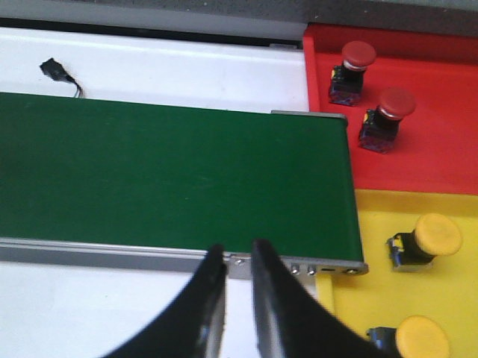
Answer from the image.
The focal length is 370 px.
[request] What's the left-right and up-down distance between where the gripper is pointing and the yellow button near 420,338? [m] No need to be exact.
[reply] right 0.13 and down 0.13
[request] What's the left-right and up-down distance between where the gripper is pointing and the yellow tray near 377,298? [m] No need to be exact.
[reply] right 0.13 and down 0.16
[request] What's the left-right and up-down distance between where the gripper is pointing and the red button near 359,54? [m] No need to be exact.
[reply] right 0.13 and up 0.05
